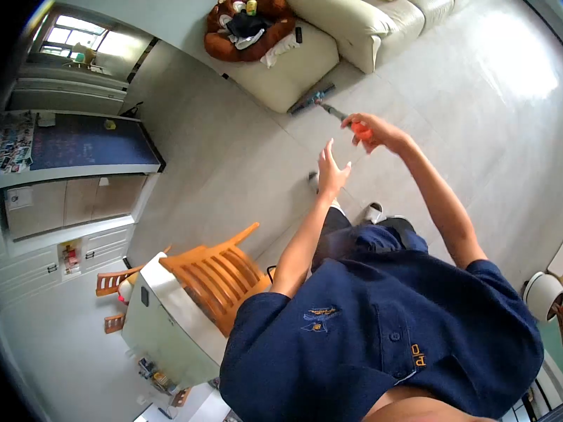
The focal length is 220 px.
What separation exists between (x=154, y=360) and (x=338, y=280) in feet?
7.22

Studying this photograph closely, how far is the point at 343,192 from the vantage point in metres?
1.51

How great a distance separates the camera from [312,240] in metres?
0.51

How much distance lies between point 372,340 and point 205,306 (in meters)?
0.78

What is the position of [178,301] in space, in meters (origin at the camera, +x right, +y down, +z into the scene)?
(-0.743, 0.626, 1.316)

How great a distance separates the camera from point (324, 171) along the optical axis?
59.4 cm

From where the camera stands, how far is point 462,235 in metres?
0.29

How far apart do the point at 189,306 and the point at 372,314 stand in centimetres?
143.6

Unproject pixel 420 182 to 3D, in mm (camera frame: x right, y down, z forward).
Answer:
(272, -60, 363)

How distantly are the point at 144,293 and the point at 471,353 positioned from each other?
172.9 cm

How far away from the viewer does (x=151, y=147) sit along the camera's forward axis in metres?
1.98

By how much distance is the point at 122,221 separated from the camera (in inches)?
99.60

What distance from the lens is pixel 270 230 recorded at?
167.3 cm

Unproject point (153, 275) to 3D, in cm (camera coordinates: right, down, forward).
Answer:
(-93.4, 44.7, 130.7)

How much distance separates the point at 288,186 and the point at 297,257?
119.7 cm

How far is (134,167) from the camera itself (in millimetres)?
1931

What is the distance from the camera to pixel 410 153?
0.35 m
